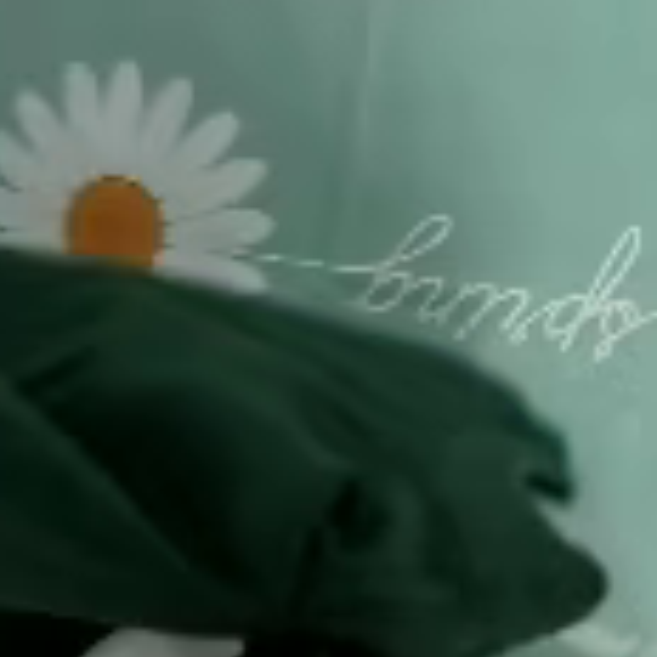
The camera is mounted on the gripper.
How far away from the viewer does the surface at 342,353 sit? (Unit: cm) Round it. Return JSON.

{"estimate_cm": 46}

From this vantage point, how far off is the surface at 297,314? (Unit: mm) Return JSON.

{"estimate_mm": 476}

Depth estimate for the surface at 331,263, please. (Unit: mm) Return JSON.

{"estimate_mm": 472}

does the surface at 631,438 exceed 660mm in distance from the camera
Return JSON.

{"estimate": false}

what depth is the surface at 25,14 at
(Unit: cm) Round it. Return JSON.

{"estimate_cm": 49}

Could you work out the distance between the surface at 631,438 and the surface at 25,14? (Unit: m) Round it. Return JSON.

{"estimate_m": 0.27}

